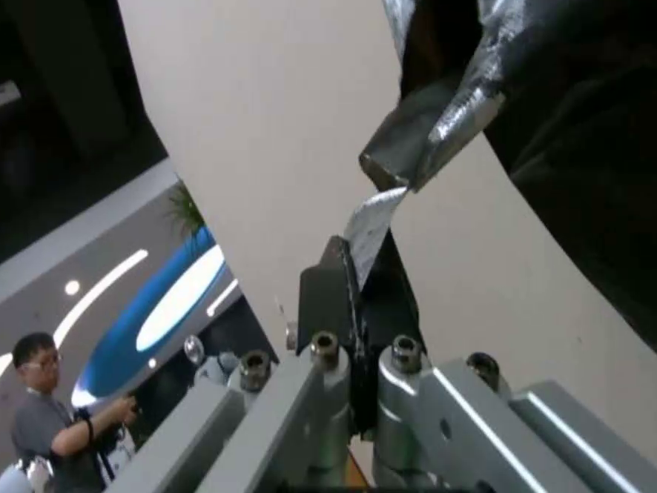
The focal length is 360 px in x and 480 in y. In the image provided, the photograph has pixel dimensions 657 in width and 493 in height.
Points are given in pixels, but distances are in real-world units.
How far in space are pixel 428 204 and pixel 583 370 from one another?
240 mm

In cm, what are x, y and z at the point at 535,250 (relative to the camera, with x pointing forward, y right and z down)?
(41.2, 23.6, 0.4)

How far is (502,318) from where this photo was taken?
1.639ft

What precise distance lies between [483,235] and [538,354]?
5.72 inches

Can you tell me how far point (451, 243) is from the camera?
510mm

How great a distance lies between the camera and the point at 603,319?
38.7 centimetres

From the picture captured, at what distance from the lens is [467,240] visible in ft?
1.587

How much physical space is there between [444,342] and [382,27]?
406 mm

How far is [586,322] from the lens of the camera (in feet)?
1.324

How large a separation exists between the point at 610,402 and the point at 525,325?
0.107 metres

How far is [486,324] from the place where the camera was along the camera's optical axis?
1.736 ft

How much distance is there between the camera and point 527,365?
0.503m

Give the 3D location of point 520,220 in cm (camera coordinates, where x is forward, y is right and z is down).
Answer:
(40.8, 21.7, -2.2)

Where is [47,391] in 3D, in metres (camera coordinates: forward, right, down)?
(1.852, -1.495, 0.576)

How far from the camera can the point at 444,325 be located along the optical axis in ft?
2.000

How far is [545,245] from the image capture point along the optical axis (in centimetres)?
39.9
